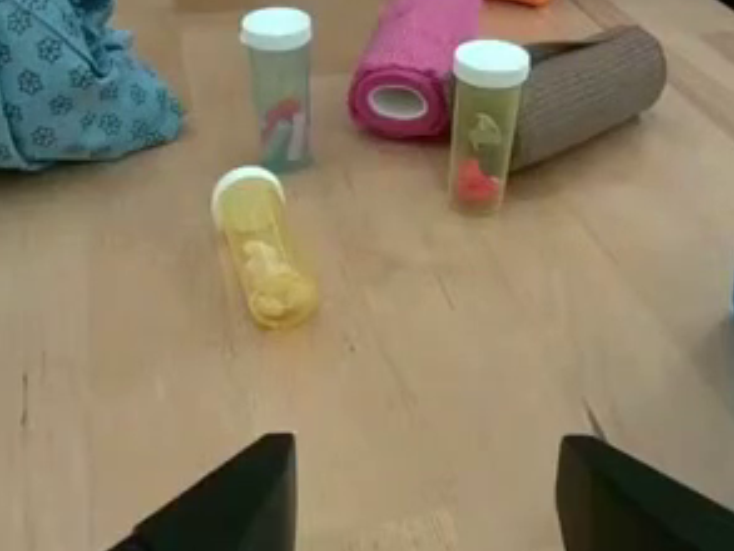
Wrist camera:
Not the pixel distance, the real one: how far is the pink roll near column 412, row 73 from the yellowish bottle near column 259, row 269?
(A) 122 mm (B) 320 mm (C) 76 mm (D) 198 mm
(A)
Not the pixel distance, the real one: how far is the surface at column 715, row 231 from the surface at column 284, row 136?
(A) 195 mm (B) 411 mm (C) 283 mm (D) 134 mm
(A)
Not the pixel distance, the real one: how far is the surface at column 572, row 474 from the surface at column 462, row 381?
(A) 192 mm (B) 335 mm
(A)
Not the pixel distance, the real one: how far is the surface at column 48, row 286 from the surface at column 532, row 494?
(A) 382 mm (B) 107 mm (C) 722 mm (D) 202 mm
(D)
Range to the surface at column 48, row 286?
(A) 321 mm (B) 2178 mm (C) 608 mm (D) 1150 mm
(A)
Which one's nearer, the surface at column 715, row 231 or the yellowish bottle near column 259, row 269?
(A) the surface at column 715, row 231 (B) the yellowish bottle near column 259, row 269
(B)
